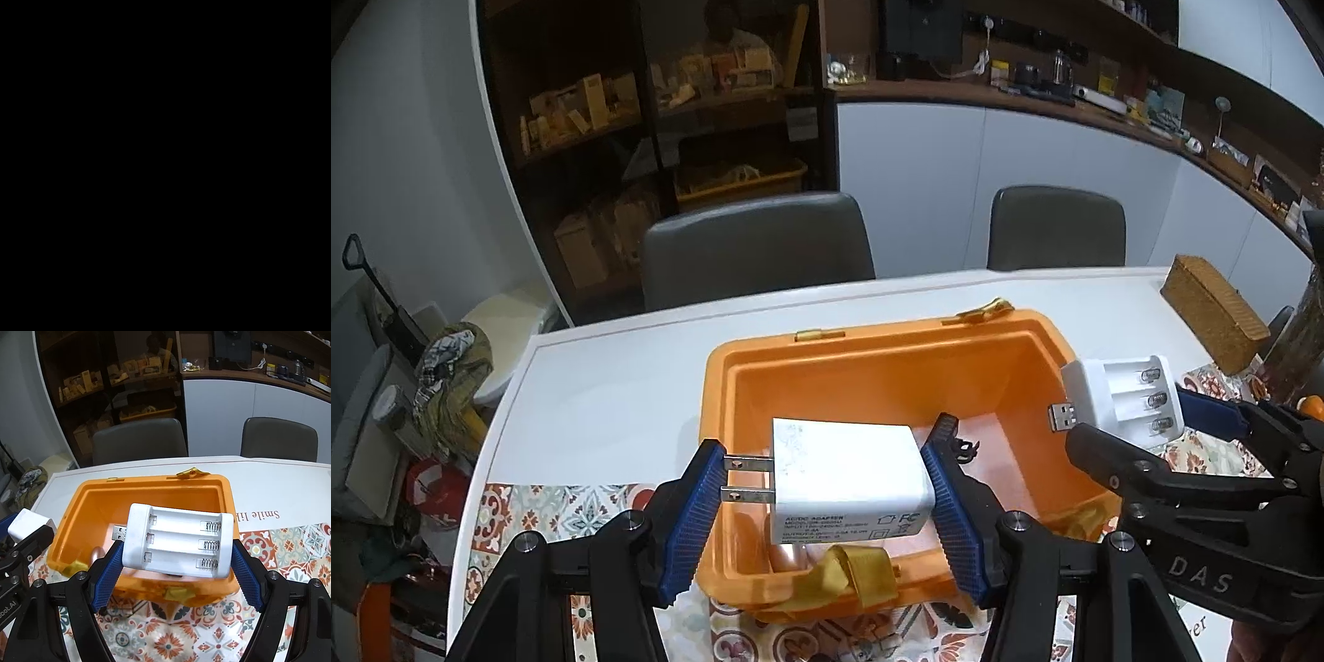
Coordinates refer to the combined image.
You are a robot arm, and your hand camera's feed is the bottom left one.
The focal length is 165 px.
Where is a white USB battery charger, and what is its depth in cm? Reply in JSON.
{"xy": [178, 540], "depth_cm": 11.1}
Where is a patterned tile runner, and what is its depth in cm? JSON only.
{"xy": [308, 547], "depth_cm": 30.2}
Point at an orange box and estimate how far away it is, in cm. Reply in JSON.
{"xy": [148, 489], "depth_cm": 29.6}
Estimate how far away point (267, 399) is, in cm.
70.1
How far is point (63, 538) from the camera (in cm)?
23.3
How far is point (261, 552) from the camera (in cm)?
32.2
